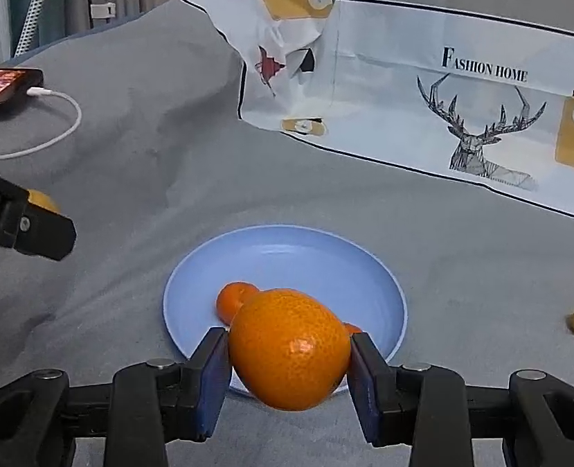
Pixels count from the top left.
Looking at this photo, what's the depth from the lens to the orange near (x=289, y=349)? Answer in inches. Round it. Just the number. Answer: 5
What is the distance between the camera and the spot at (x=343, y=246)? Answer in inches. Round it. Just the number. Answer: 19
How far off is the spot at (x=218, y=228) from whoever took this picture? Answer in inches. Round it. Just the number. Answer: 20
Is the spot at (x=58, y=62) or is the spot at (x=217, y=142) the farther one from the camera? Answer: spot at (x=217, y=142)
